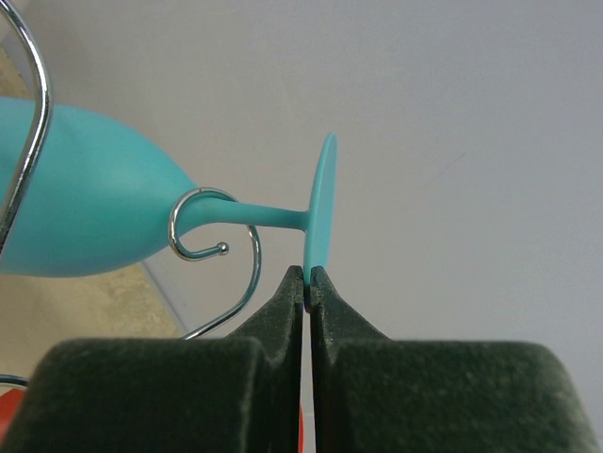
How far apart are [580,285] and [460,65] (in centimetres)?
26.4

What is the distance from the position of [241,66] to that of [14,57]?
26.2cm

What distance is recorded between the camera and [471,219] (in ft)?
1.256

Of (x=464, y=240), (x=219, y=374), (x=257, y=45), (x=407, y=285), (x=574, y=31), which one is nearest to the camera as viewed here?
(x=219, y=374)

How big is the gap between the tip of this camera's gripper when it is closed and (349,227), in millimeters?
286

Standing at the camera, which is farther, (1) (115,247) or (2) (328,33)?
(2) (328,33)

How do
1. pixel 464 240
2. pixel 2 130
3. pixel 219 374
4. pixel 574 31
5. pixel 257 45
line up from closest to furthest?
pixel 219 374 → pixel 2 130 → pixel 574 31 → pixel 257 45 → pixel 464 240

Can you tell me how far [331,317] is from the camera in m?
0.091

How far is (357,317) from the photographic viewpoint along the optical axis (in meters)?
0.093

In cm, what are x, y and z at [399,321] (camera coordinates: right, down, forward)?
(12.1, 11.9, 49.0)

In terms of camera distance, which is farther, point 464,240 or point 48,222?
point 464,240

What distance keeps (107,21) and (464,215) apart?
414 mm

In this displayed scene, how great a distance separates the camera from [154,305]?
1.786ft

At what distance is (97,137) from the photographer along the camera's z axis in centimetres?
14.1

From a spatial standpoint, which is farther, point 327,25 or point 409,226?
point 409,226

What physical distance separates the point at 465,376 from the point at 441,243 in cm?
39.9

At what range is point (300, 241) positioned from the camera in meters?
0.460

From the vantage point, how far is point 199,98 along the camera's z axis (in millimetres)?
392

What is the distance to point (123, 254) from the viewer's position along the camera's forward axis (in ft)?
0.501

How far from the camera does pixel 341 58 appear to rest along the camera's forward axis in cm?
33.4

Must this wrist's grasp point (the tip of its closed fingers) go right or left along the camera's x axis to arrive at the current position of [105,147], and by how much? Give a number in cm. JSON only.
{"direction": "left", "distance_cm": 7.6}

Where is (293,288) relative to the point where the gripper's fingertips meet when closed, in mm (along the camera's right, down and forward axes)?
(-3, 2, -33)

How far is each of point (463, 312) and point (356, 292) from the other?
5.21 inches

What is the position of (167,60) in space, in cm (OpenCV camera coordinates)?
(-14.5, -17.5, 37.7)

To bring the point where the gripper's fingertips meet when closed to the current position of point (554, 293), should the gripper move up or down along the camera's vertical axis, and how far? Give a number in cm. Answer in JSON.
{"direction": "down", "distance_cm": 5.1}

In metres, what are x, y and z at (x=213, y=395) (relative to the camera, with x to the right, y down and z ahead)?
(-0.008, 0.014, 0.032)

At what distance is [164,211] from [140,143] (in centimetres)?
3.2
